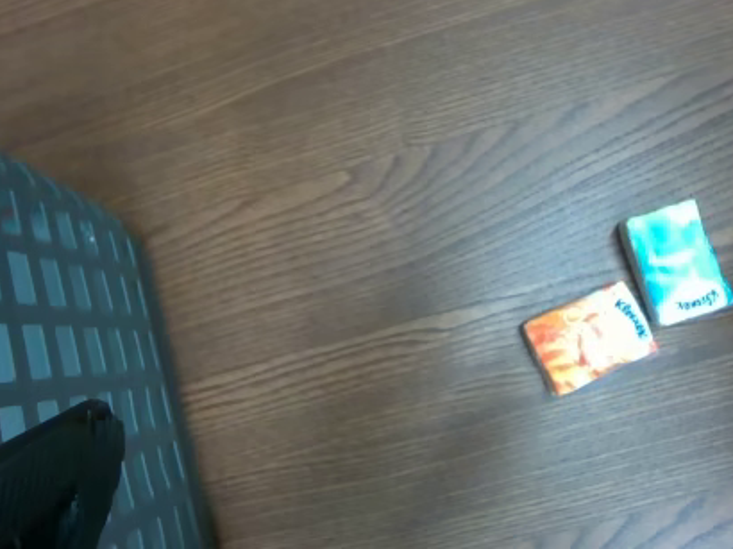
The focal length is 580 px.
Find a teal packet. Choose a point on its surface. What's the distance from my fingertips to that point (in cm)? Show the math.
Where the fingertips would meet: at (423, 434), depth ≈ 9.5 cm
Teal packet: at (683, 287), depth ≈ 37.5 cm
Forward = object depth - fingertip depth = 37.5 - 9.5 = 28.0 cm
Right of the fingertips ≈ 16.6 cm
Down from the fingertips ≈ 0.4 cm
Straight-line distance = sqrt(forward^2 + right^2 + down^2) = sqrt(28.0^2 + 16.6^2 + 0.4^2) = 32.6 cm
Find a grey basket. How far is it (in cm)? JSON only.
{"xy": [11, 328], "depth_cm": 25.5}
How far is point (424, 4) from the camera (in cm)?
46.0
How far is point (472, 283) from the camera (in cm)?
41.9
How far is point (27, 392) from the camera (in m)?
0.252
